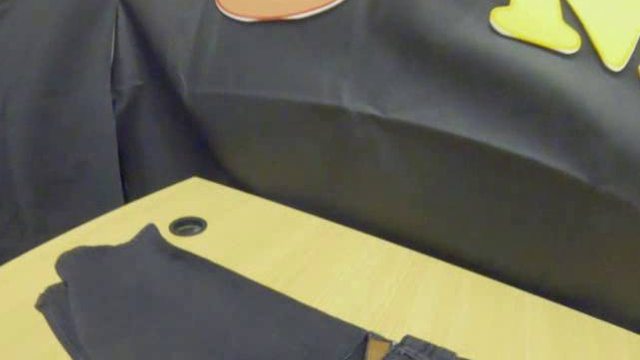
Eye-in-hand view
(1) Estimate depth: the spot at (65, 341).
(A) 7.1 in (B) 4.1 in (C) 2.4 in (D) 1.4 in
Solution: A
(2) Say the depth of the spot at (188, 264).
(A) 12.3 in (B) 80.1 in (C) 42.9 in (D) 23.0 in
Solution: A
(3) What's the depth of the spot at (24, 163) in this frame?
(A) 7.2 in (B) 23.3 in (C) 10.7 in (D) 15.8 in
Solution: B
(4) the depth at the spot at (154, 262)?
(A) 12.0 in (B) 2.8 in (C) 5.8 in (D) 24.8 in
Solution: A
